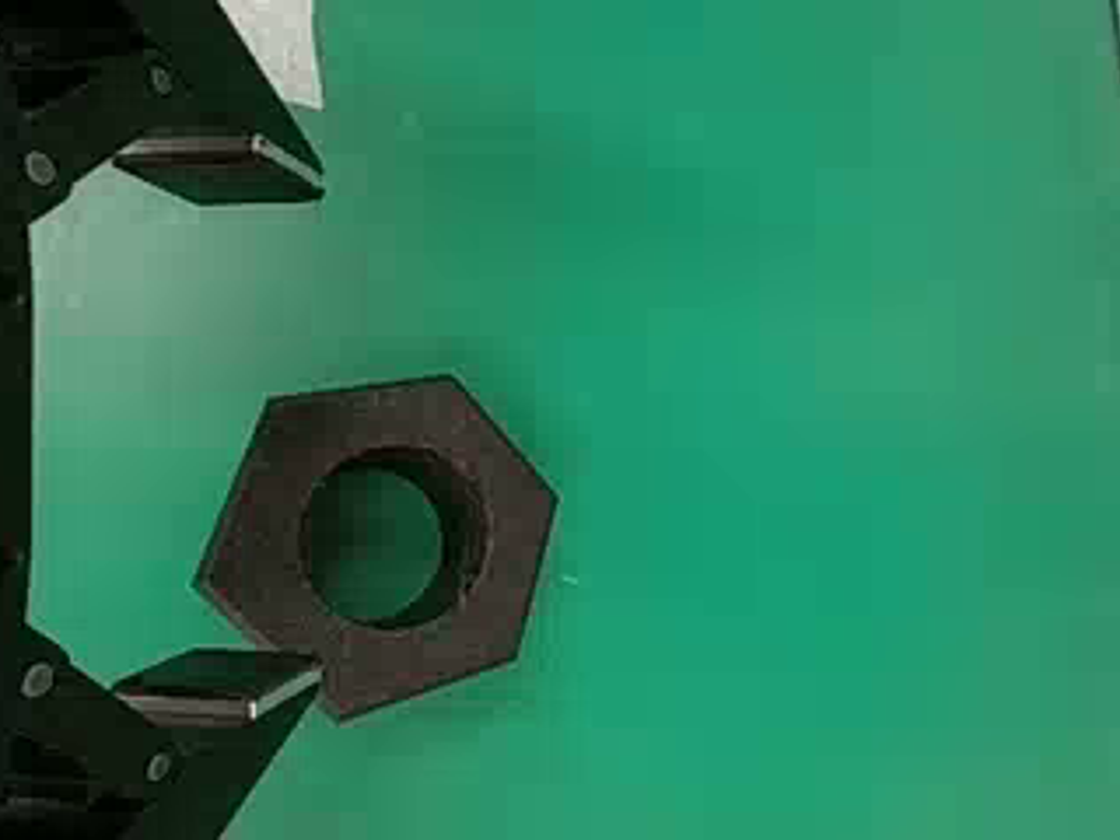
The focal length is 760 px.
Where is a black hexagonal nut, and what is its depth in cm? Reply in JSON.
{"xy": [407, 428], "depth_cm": 21.1}
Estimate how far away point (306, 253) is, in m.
0.253
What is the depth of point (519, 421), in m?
0.282
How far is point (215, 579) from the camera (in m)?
0.179
